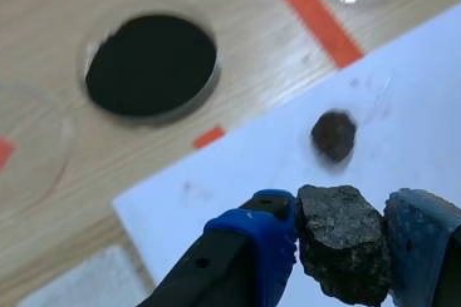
Suppose the dark grey mineral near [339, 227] and a cup placed at the exact middle of the image trade positions. Which way does the cup travel, left or right?
Right.
Which side of the image centre is crowded by the dark grey mineral, left or right?
Right.
